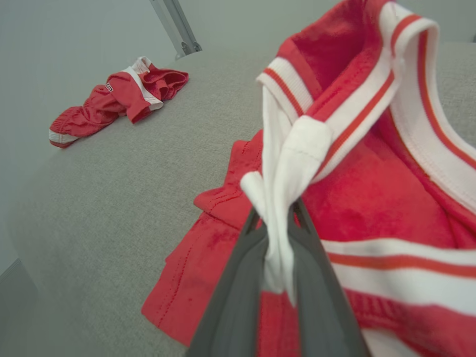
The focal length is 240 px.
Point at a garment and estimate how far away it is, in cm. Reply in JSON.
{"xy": [136, 90], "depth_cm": 35.1}
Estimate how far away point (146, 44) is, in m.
0.832
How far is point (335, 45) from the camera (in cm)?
11.5
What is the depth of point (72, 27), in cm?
65.9
